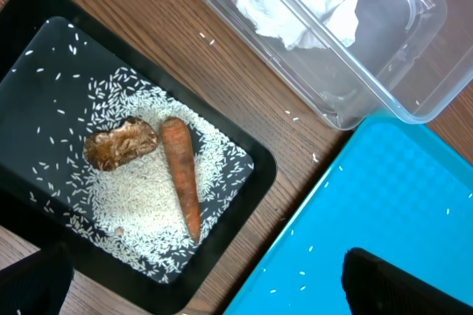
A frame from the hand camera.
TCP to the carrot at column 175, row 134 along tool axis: 6.8 in.
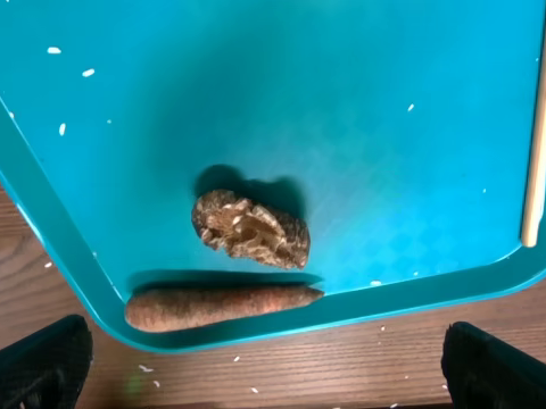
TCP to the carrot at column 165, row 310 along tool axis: 4.2 in.
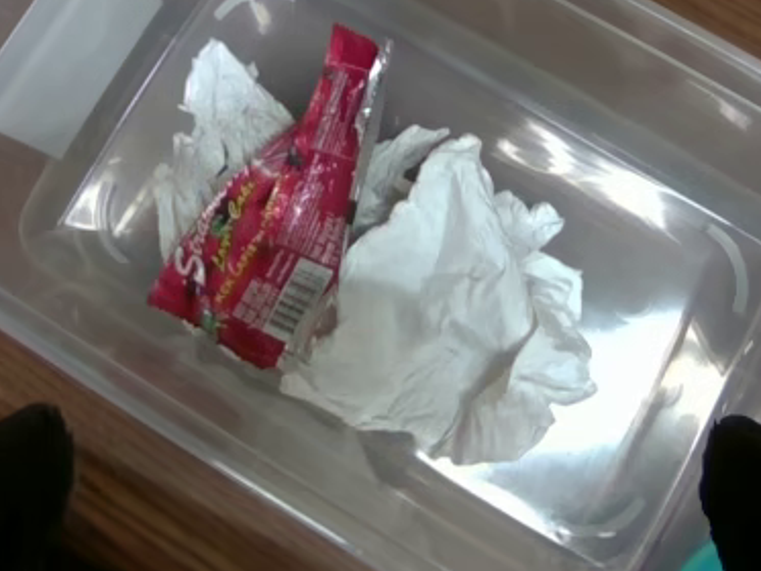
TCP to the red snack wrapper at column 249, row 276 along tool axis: 6.1 in.
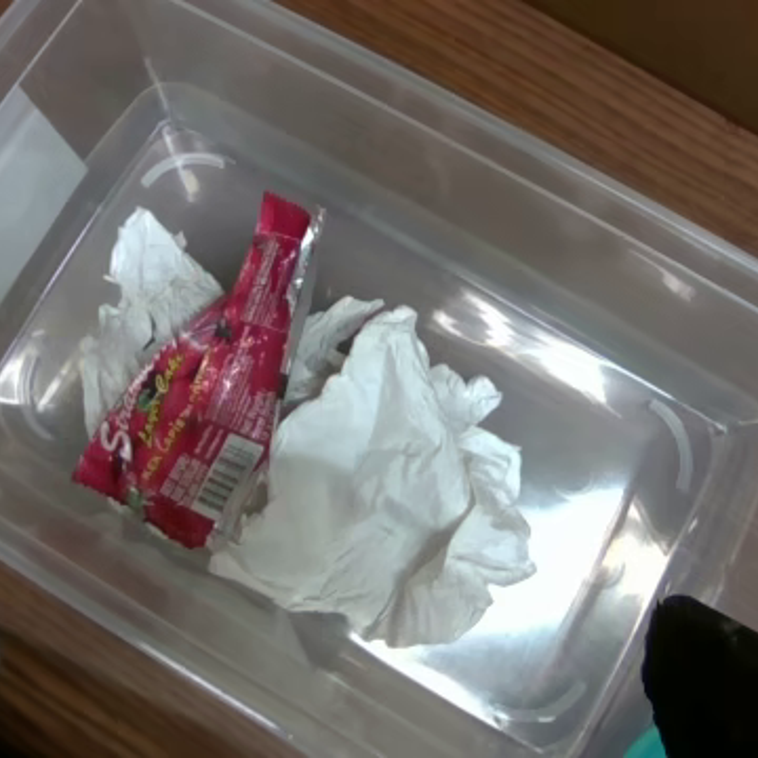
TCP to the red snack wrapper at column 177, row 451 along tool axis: 6.1 in.
